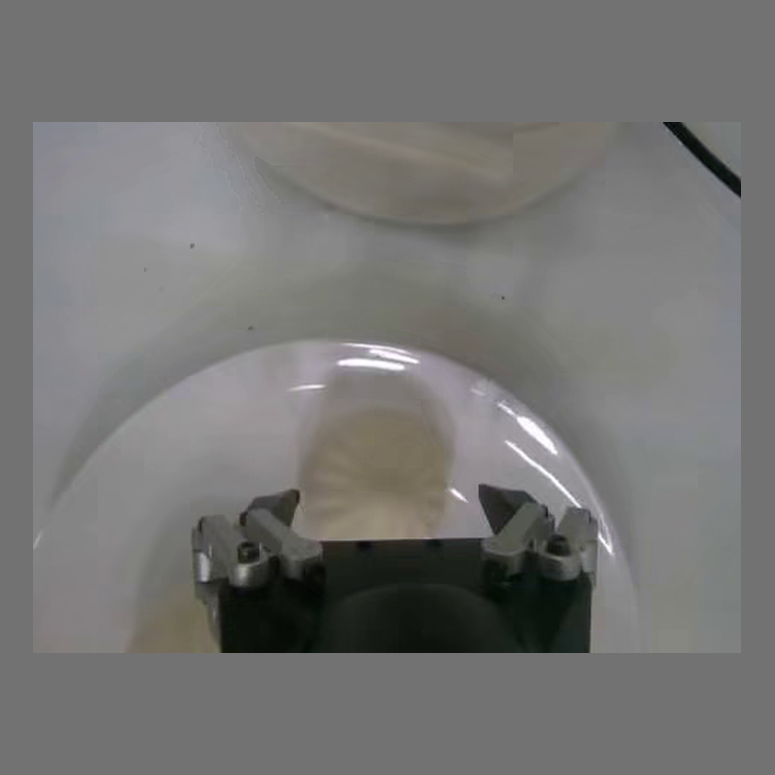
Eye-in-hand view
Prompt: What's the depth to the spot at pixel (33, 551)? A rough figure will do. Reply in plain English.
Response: About 9 inches from the camera.

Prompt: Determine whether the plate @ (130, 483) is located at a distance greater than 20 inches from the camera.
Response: Nope

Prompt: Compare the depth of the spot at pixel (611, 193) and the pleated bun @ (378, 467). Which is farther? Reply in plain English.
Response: The more distant is the spot at pixel (611, 193).

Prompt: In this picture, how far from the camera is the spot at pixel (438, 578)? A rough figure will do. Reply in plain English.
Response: 6 inches from the camera.

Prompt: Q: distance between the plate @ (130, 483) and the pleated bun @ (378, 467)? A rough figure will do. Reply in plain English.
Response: approx 5 inches

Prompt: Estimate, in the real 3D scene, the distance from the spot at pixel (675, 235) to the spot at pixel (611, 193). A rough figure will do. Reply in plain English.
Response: Estimated: 2 inches.

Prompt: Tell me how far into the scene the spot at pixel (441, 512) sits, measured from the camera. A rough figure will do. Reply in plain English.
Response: 11 inches, roughly.

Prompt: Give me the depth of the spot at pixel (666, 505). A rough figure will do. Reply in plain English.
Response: Estimated at 12 inches.

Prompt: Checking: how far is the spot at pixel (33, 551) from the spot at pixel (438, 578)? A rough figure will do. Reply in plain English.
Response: About 8 inches, straight-line.

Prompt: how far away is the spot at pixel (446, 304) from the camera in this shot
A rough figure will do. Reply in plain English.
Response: The camera is 12 inches from the spot at pixel (446, 304).

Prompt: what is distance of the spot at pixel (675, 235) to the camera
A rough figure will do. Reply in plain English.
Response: Maybe 13 inches.

